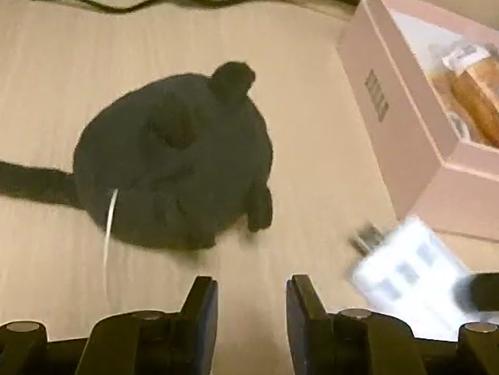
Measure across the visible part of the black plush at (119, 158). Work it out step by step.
Physical span: about 5.8 cm
Edges: (103, 110), (149, 246)
Apparent span = sqrt((149 - 103)^2 + (246 - 110)^2) = 144 px
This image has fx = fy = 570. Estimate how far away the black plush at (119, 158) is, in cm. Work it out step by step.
Depth = focal length * physical span / apparent span = 570 * 5.8 / 144 = 23.0 cm
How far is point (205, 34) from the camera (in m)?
0.409
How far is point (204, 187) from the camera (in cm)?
21.5
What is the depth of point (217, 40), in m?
0.411
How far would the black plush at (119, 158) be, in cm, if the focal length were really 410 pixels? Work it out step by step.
Depth = focal length * physical span / apparent span = 410 * 5.8 / 144 = 16.5 cm
